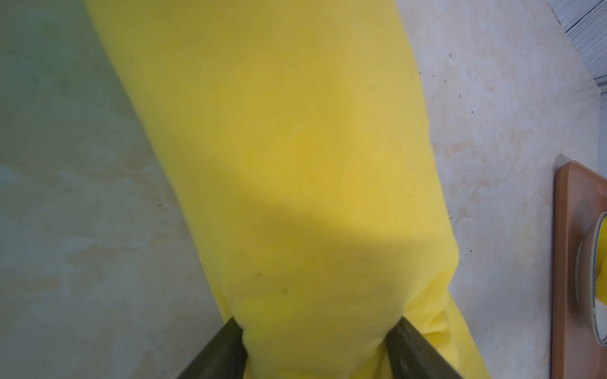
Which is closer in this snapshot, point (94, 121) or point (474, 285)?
point (94, 121)

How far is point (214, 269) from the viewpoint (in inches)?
3.41

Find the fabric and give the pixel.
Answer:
(296,164)

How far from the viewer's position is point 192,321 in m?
0.089

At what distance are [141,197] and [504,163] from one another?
0.318 meters

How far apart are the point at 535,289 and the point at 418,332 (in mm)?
330

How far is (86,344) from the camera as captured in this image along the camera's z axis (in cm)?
7.4

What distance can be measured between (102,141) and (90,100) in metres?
0.014

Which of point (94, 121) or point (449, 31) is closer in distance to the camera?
point (94, 121)

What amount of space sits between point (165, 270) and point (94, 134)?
52mm

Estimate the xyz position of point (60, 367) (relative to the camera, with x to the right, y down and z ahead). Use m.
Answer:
(-0.081, 0.055, 0.071)

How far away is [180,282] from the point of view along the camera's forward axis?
0.088 m

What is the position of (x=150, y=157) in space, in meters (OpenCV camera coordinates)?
(-0.059, -0.011, 0.084)

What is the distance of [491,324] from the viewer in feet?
0.693

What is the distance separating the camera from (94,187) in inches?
2.98

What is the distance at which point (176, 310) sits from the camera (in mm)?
87

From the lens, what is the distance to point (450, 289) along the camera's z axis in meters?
0.176

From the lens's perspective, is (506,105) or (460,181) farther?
(506,105)
